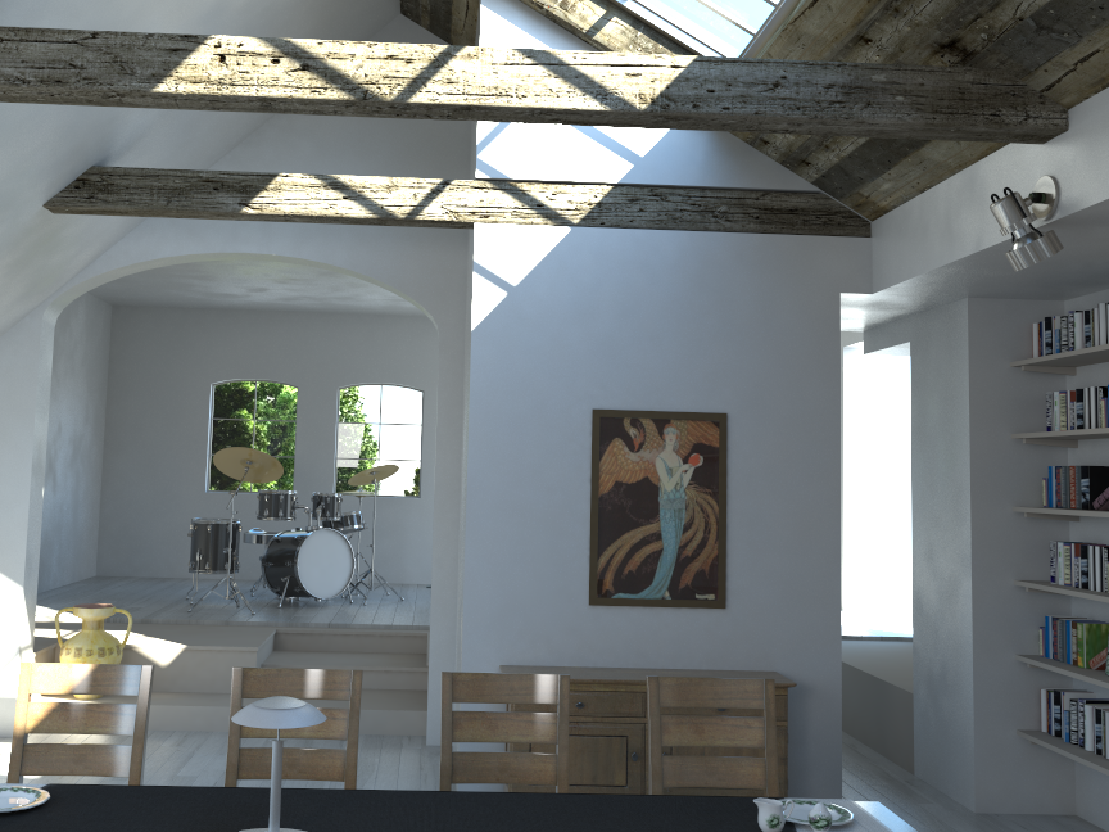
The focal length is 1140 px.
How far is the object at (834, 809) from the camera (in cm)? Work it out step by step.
Opposite edges: (784, 810), (854, 814)
Real span: about 20.6 cm
Apparent span = sqrt((854 - 784)^2 + (814 - 810)^2) = 70 px
Depth = focal length * real span / apparent span = 1140 * 20.6 / 70 = 335.5 cm
